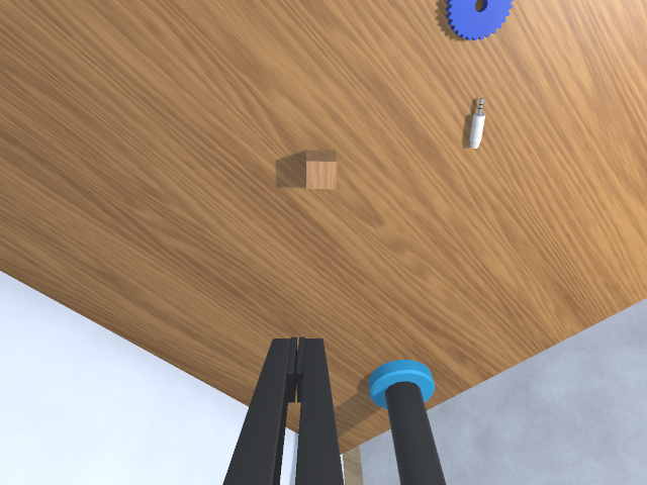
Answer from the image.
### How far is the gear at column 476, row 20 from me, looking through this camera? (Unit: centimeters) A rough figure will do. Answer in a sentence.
The depth of the gear at column 476, row 20 is 31 cm.

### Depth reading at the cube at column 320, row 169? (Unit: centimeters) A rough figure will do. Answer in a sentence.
The cube at column 320, row 169 sits 35 cm from the camera.

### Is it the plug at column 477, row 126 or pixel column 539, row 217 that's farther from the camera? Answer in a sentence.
Ranking the plug at column 477, row 126 and pixel column 539, row 217 by depth, the farther comes out as pixel column 539, row 217.

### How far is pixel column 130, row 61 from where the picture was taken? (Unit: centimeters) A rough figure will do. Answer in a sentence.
Seen from the camera, pixel column 130, row 61 lies at a depth of 32 cm.

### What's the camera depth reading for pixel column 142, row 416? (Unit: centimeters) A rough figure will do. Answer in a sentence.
From where the picture was taken, pixel column 142, row 416 is about 46 cm away.

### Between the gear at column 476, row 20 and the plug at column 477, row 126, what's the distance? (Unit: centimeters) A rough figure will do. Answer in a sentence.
The gear at column 476, row 20 and the plug at column 477, row 126 sit about 8 cm from each other.

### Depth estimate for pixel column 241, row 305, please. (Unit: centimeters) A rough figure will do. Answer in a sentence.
Seen from the camera, pixel column 241, row 305 lies at a depth of 48 cm.

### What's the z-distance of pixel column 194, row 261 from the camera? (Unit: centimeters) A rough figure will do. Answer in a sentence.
The z-distance from the camera to pixel column 194, row 261 is 44 cm.

